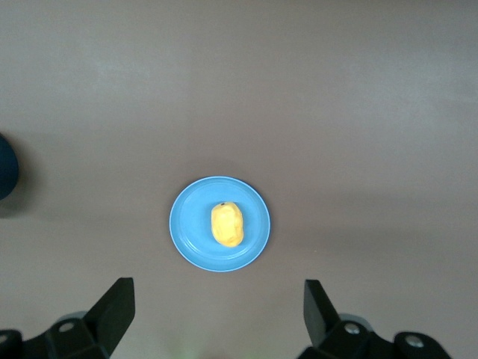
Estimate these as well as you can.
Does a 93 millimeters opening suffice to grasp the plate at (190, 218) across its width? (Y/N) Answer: N.
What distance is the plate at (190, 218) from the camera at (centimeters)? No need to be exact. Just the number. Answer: 59
